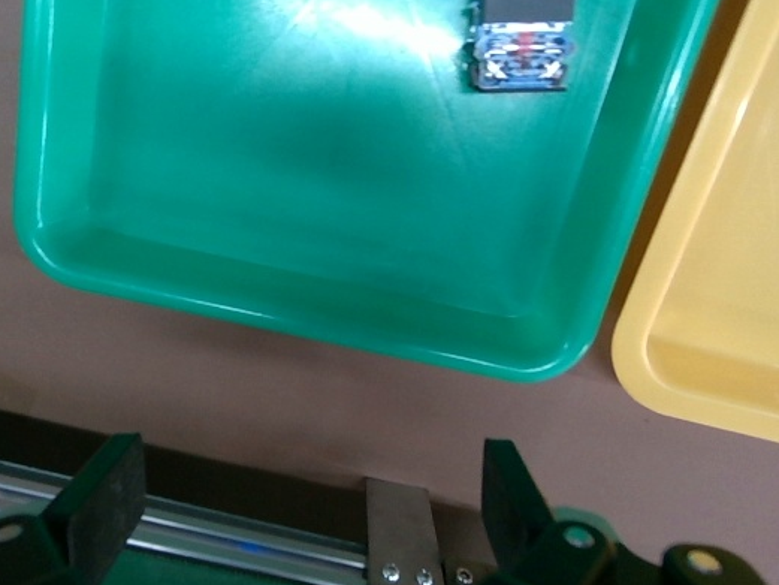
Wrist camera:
Determine the axial distance between the fingertips and the tray @ (257, 142). (Unit: inches) Just the number. 3.9
Side of the tray @ (257, 142) with respect to the end effector: left or right? left
